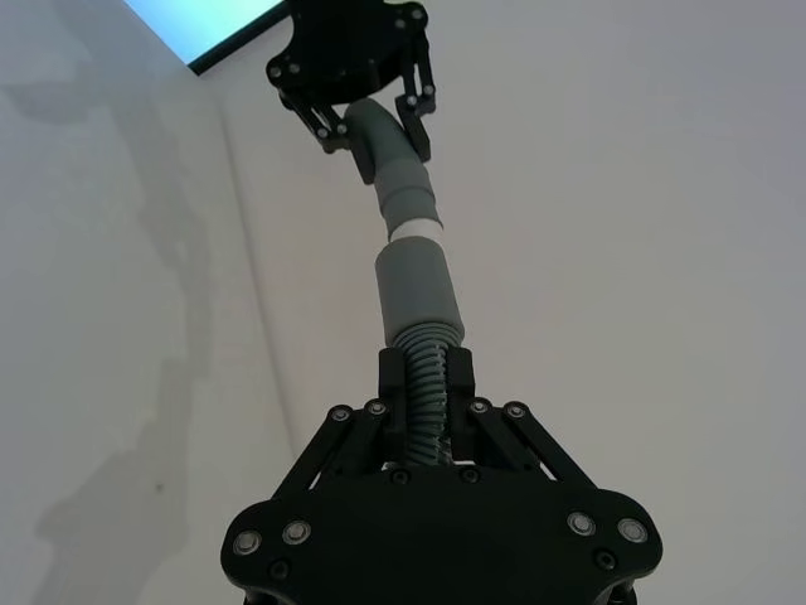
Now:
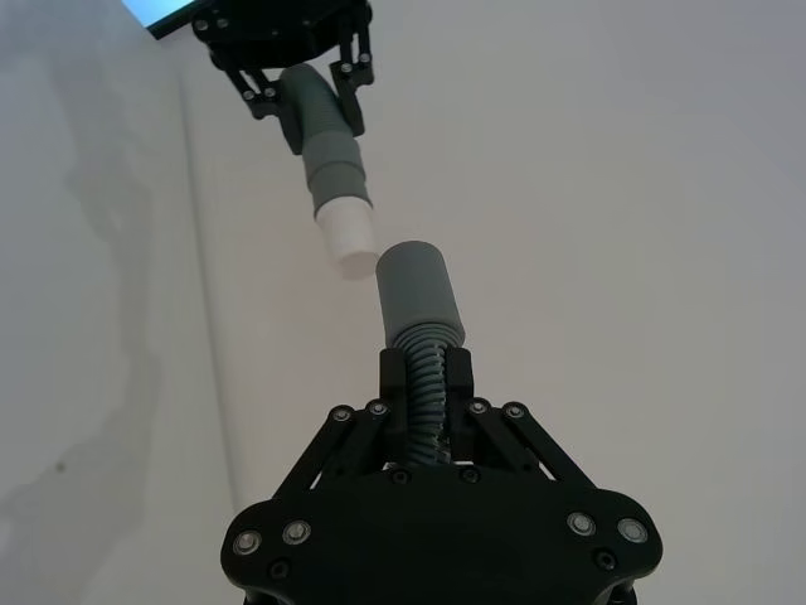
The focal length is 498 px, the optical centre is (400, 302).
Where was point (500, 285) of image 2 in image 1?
[548, 286]
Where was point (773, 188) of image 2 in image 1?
out of view
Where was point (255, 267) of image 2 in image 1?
[306, 285]
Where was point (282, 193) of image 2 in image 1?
[327, 211]
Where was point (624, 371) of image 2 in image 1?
[679, 363]
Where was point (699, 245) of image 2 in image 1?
[748, 232]
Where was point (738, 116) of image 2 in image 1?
[780, 99]
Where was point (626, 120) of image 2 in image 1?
[663, 113]
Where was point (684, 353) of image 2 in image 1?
[740, 342]
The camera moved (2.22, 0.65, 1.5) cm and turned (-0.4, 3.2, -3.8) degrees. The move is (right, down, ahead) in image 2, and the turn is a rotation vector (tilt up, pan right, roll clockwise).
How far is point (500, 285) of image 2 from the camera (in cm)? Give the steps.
In image 1: (548, 286)
Lens distortion: small
With the camera's turn undone = (548, 286) rotated by (0.4, -3.2, 3.8) degrees = (519, 292)
Parallax in x = 519 − 500 = 19 px
Pixels from centre = 519 − 400 = 119 px
Depth = (focal length × move right − pixels from centre × move ahead) / parallax = (498 × 2.22 − 119 × 1.5) / 19 = (1105.56 − 178.5) / 19 = 927.06 / 19 = 48.8 cm
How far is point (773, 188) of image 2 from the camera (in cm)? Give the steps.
In image 1: out of view, so can't triangulate
Depth ≈ 46.0 cm
